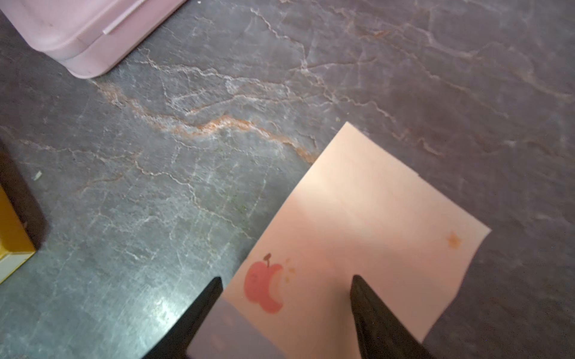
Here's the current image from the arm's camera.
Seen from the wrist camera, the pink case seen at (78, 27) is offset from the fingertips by 11.5 centimeters to the left.
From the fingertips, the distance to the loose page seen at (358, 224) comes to 4.9 centimeters.
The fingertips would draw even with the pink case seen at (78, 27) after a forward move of 6.9 centimeters.
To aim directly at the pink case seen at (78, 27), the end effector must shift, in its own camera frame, up.
